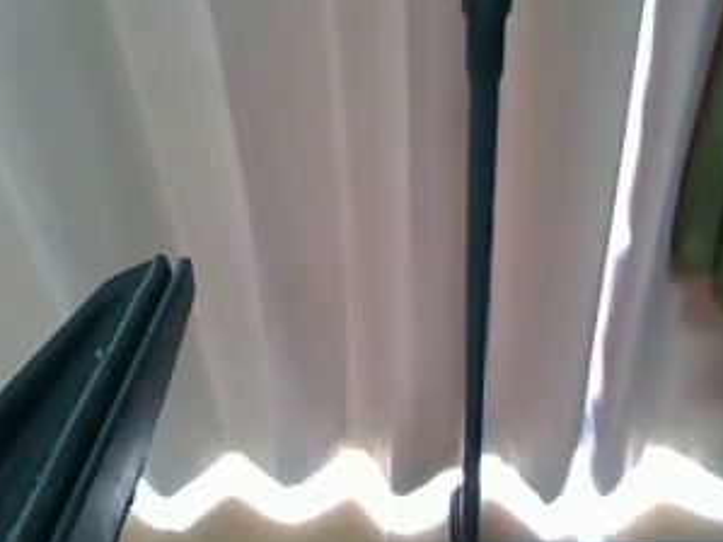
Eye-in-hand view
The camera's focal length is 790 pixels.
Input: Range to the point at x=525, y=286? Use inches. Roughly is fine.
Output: 32 inches
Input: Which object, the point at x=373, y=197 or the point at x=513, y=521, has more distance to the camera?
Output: the point at x=513, y=521
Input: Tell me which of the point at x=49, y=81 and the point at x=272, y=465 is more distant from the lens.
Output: the point at x=272, y=465
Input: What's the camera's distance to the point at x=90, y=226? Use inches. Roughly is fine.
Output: 32 inches
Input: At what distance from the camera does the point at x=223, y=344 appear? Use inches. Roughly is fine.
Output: 36 inches
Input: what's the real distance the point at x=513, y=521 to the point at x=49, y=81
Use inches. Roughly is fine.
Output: 31 inches
